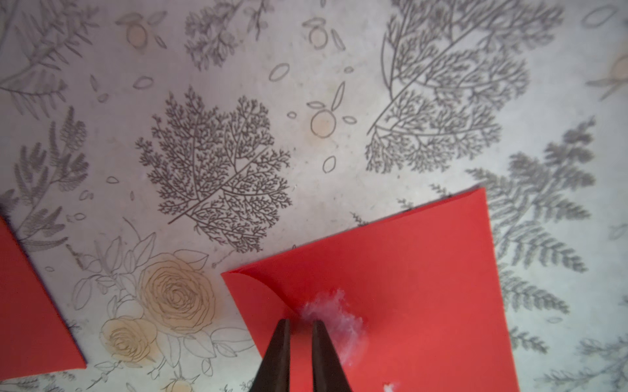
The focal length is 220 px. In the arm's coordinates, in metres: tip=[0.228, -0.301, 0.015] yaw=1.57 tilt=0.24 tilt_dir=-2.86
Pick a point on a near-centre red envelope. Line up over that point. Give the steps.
Near-centre red envelope: at (407, 271)
Going straight down, the gripper lands at: (307, 322)
Offset right in the picture ≈ 0.041 m
Offset up in the picture ≈ 0.025 m
Picture right, in the arm's axes = (cos(yaw), sin(yaw)) = (cos(1.57), sin(1.57)) = (0.001, 1.000)
Picture up, in the arm's axes = (-sin(yaw), cos(yaw)) = (-1.000, 0.001)
Move = offset right * picture right + offset up * picture up = 0.041 * (0.001, 1.000) + 0.025 * (-1.000, 0.001) = (-0.025, 0.041) m
Goal = tip + move = (0.228, -0.301) + (-0.025, 0.041) = (0.203, -0.260) m
Distance to move = sqrt((-0.025)^2 + 0.041^2) = 0.048 m
Lined up to begin with (within 0.02 m)? 0.048 >= 0.02, so no
